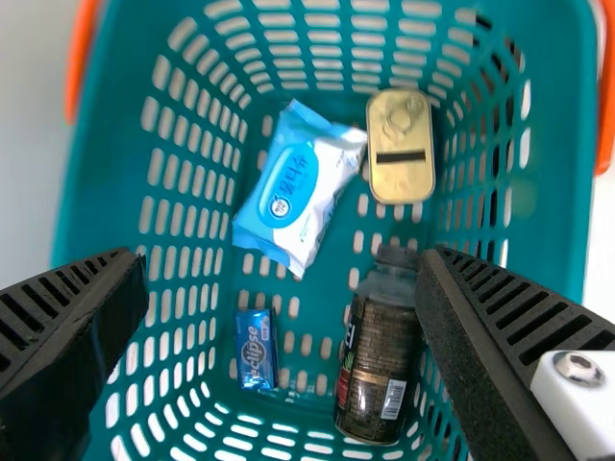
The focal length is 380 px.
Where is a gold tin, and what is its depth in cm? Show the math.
Position in the image: (401, 178)
Edge pixels: (399, 89), (402, 204)
Size in pixels = √((402 - 399)² + (204 - 89)²) = 115 px
Physical size ≈ 10.3 cm
Depth = focal length × physical size / size in pixels = 380 × 10.3 / 115 = 34.0 cm
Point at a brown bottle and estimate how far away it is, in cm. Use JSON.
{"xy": [378, 375], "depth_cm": 30.1}
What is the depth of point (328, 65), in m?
0.323
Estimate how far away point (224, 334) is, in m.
0.382
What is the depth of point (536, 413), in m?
0.061
